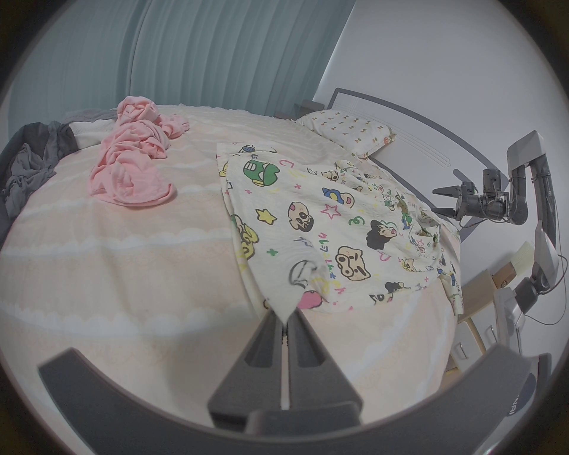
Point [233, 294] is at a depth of 10.8 centimetres.
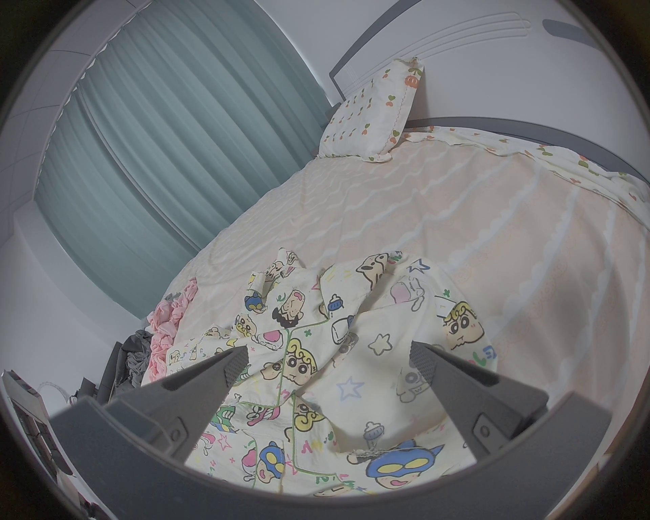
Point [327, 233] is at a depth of 34.0 centimetres.
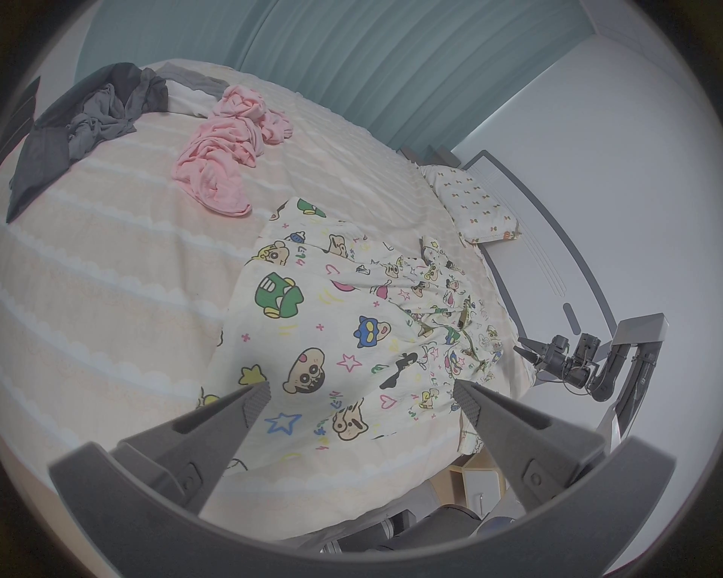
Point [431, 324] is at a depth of 34.5 centimetres.
